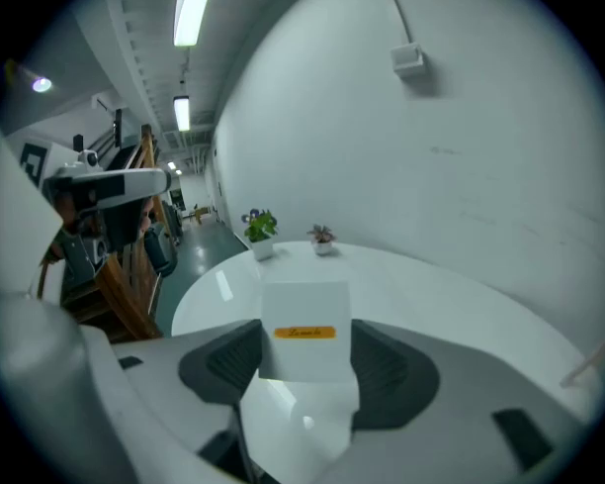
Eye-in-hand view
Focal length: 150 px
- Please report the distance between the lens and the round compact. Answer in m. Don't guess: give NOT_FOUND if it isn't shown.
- NOT_FOUND
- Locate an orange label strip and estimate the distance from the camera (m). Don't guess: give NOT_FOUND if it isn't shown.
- (305, 333), 0.090 m
